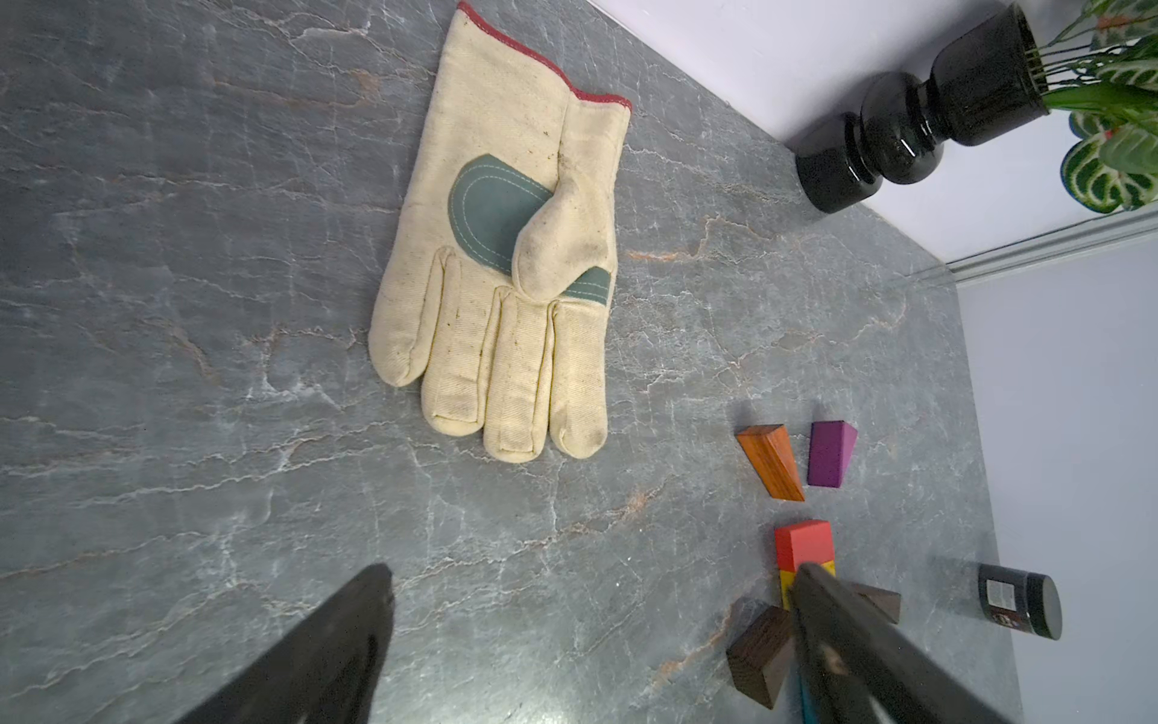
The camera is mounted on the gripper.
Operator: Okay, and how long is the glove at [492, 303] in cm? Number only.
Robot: 23.2
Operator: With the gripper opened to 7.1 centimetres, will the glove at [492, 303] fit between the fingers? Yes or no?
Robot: no
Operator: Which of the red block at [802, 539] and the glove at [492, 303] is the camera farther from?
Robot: red block
